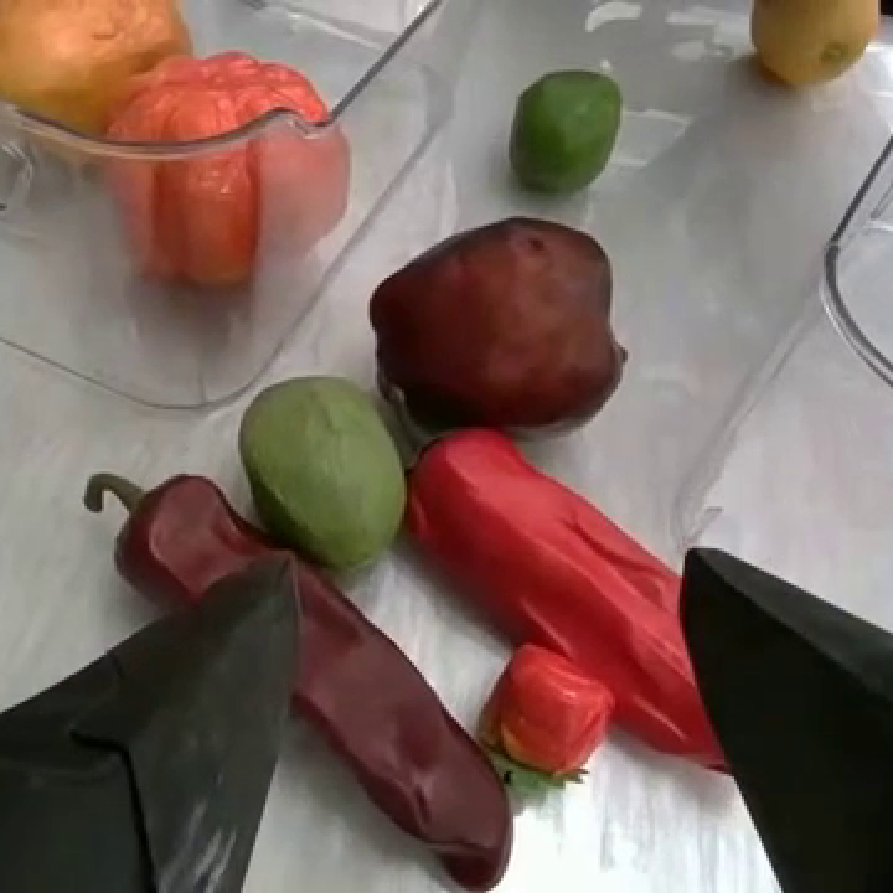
Q: If the small strawberry near <549, 715> had been mistakenly moved to exactly where the green fruit near <321, 472> is, which way would it need to go back in the image, left or right?
A: right
Q: Suppose you tipped the photo onto its side so its top edge faced right. Which of the green fruit near <321, 472> or the small strawberry near <549, 715> would sit nearer the right edge?
A: the green fruit
Q: If this photo were flipped vertically, top to bottom, would the dark maroon pepper near <321, 675> be on the right or left side of the red pepper near <556, 584>?
A: left
Q: If a pointer landed on the dark maroon pepper near <321, 675> when it was meant for the small strawberry near <549, 715>, which direction would correct it, left or right?
A: right
Q: Suppose the image is a map with north at the bottom. Is the green fruit near <321, 472> north of the dark maroon pepper near <321, 675>?
A: no
